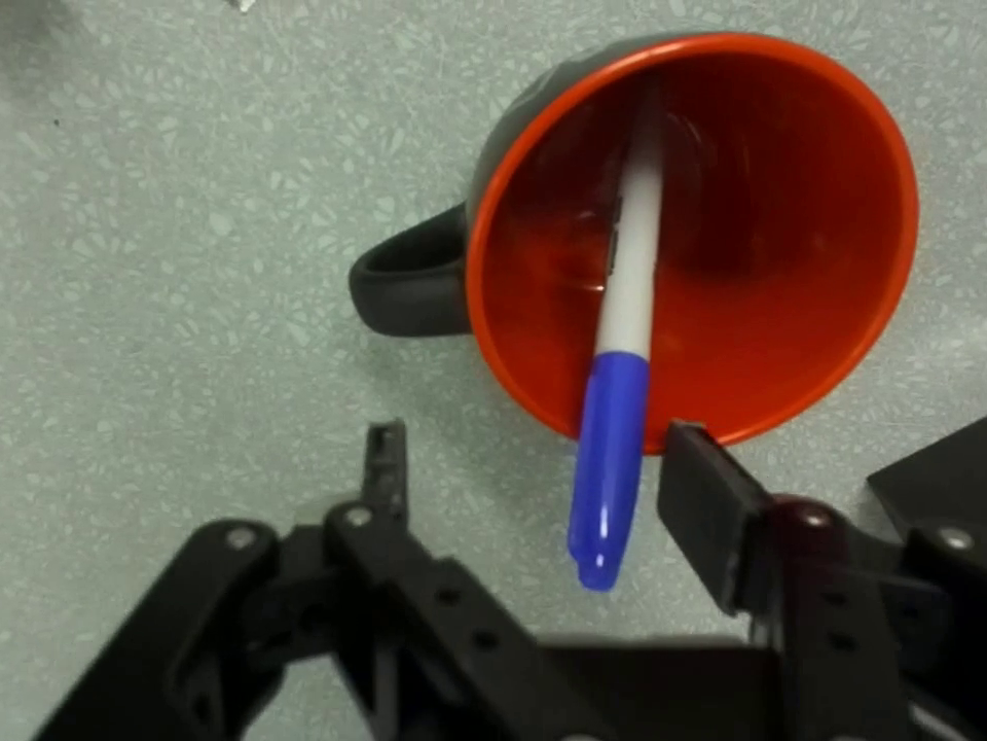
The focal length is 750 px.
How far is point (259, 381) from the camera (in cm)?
26.8
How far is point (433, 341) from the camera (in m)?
0.257
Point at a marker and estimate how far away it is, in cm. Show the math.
Location: (618, 444)
Endpoints: (594, 349), (649, 356)
Apparent span = sqrt((649 - 594)**2 + (356 - 349)**2) = 55 px
True span ~ 1.2 cm
Distance = focal length * true span / apparent span = 750 * 1.2 / 55 = 16.4 cm
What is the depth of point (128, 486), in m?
0.292
